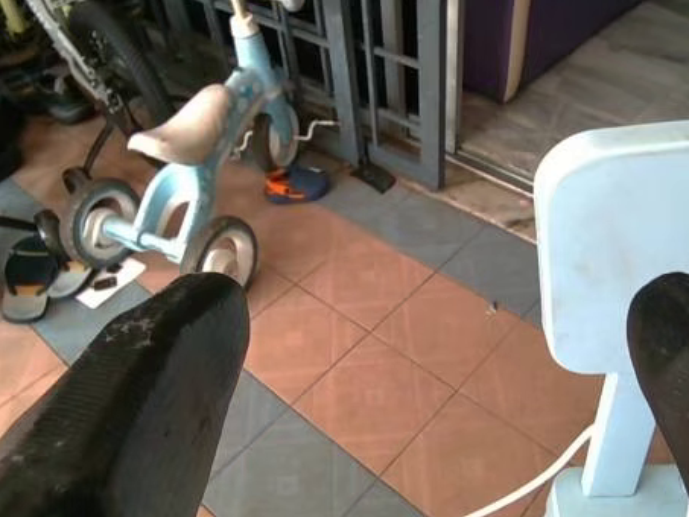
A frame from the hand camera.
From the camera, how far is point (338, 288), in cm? 119.7 centimetres
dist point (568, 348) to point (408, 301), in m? 0.714 metres
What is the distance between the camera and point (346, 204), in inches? 53.4 inches
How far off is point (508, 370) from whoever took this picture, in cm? 102.0 centimetres
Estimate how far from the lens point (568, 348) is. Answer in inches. 17.2 inches
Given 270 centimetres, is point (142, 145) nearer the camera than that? yep
